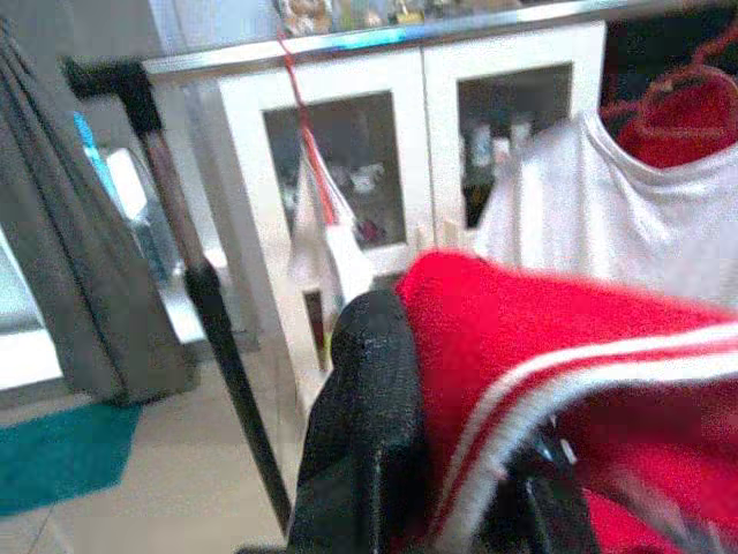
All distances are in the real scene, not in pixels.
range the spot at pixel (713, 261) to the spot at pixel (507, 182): 0.23m.
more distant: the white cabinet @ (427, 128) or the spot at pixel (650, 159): The white cabinet @ (427, 128).
